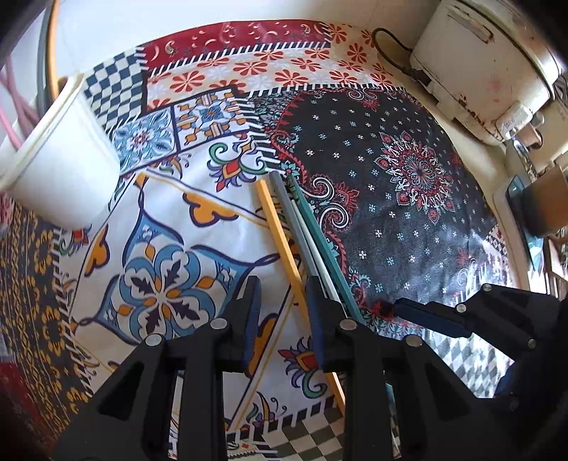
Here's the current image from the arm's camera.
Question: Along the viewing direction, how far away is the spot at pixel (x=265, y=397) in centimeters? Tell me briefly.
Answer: The estimated depth of the spot at pixel (x=265, y=397) from the camera is 10.3cm.

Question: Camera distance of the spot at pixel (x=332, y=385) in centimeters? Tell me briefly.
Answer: The spot at pixel (x=332, y=385) is at a depth of 11.0cm.

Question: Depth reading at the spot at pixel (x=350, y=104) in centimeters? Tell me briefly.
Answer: The spot at pixel (x=350, y=104) has a depth from the camera of 19.9cm.

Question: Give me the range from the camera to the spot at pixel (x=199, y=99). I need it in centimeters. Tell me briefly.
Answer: In this image, the depth of the spot at pixel (x=199, y=99) is roughly 17.2cm.

